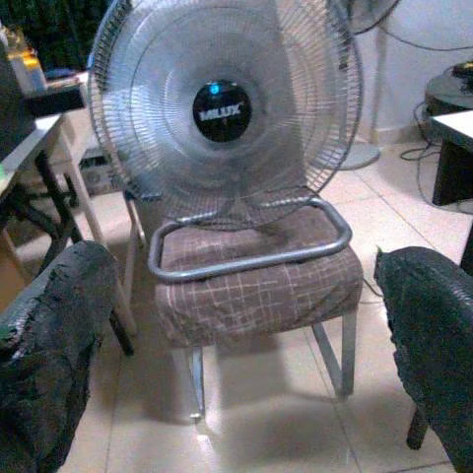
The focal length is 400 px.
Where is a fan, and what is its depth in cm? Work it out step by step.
Position in the image: (226, 101)
Endpoints: (92, 115), (359, 115)
Apparent size = 359 - 92 = 267 px
Physical size ≈ 44.0 cm
Depth = focal length * physical size / apparent size = 400 * 44.0 / 267 = 65.9 cm
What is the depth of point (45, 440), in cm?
6.7
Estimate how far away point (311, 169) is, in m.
0.688
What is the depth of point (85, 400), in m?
0.081
